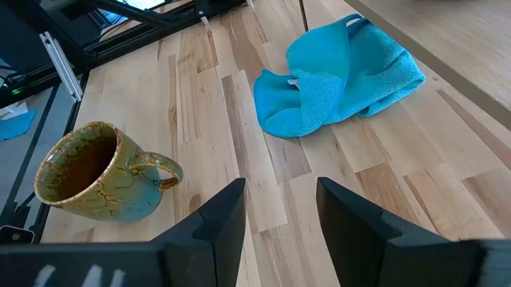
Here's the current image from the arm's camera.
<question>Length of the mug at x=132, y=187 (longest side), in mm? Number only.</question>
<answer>133</answer>
